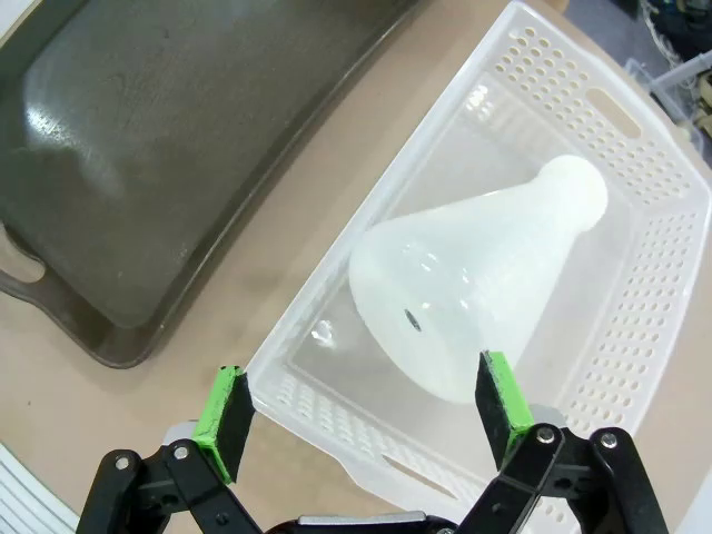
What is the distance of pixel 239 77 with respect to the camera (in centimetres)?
24.7

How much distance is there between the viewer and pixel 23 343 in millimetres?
216

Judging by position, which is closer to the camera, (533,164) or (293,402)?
(293,402)

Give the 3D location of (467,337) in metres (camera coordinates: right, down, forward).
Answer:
(0.050, 0.028, 0.176)

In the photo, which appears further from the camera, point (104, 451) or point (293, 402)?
point (104, 451)

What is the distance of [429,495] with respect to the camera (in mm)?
183

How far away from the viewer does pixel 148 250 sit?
0.231 m

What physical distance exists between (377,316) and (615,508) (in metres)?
0.140

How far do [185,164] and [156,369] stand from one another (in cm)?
13.4

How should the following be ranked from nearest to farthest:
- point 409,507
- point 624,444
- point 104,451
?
point 624,444, point 409,507, point 104,451

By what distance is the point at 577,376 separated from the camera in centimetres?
26.7

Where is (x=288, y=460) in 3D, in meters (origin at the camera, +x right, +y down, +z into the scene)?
(-0.044, 0.119, 0.240)

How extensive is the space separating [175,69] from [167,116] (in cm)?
3.9

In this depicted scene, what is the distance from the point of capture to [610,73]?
21.4 cm

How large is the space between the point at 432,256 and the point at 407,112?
0.145 meters

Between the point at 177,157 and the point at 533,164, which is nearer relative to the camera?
the point at 177,157

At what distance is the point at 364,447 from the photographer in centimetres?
19.4

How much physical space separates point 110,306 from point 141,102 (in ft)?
0.464

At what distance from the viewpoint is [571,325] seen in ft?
0.899

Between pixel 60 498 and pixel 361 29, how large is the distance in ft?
1.390

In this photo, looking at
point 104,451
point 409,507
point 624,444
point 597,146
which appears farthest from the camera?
point 597,146

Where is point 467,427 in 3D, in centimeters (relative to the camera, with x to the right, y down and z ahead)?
(7.6, 10.4, 25.6)

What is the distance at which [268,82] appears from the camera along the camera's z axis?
0.250 metres
